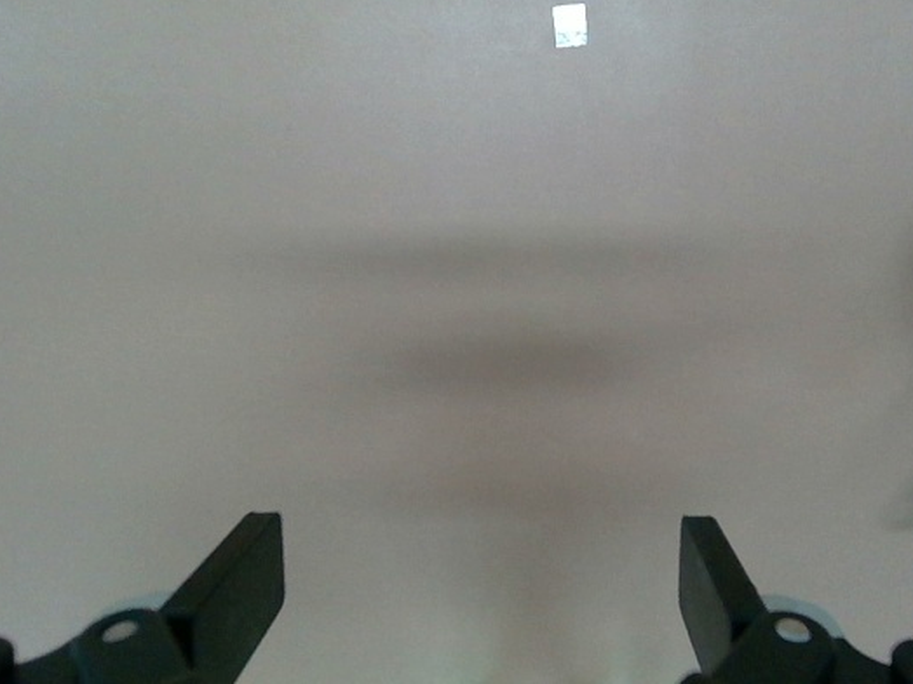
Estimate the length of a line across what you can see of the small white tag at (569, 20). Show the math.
Actual size ≈ 3.2 cm
Edge pixels: (568, 3), (572, 47)
Size in pixels = √((572 − 568)² + (47 − 3)²) = 44 px
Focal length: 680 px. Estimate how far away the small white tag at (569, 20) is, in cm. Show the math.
Depth = focal length × actual size / size in pixels = 680 × 3.2 / 44 = 49.5 cm
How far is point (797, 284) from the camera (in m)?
0.565
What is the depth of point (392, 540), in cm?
62.3
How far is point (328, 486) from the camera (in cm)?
60.9
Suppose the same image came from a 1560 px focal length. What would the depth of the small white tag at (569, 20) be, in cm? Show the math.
Depth = focal length × actual size / size in pixels = 1560 × 3.2 / 44 = 113.5 cm
